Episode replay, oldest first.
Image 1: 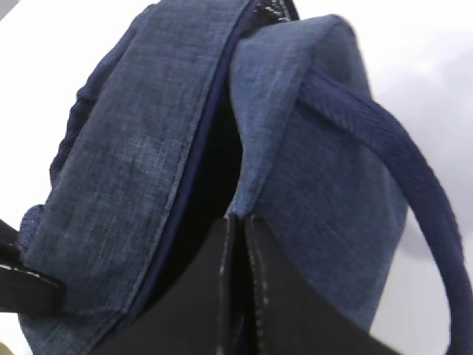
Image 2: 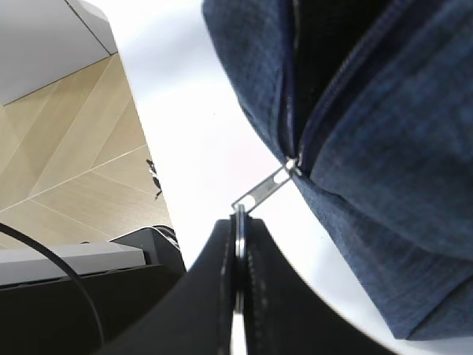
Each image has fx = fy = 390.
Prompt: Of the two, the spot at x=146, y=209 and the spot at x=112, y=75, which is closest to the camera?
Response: spot at x=146, y=209

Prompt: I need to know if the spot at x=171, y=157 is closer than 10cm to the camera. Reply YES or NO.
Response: NO

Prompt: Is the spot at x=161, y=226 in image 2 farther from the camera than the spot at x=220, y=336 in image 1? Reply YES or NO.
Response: YES

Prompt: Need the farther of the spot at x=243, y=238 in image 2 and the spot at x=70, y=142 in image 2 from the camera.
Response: spot at x=70, y=142 in image 2

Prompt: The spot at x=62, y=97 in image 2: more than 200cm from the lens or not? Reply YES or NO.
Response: NO

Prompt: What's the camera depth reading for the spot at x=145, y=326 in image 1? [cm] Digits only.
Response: 6.7

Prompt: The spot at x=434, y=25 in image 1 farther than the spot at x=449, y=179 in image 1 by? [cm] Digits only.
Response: 7.2

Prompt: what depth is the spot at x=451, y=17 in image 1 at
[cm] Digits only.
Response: 37.5

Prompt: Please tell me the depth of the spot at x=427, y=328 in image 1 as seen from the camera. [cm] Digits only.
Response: 26.8

